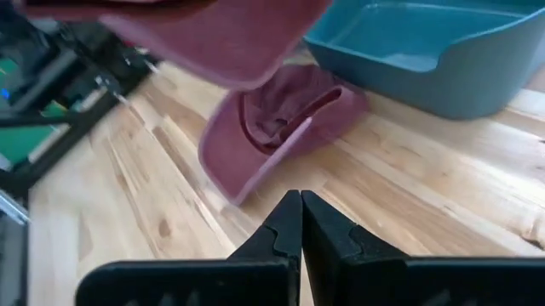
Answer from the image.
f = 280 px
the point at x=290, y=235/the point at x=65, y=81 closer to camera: The point at x=290, y=235
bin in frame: Yes
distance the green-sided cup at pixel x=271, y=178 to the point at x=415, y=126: No green-sided cup in view
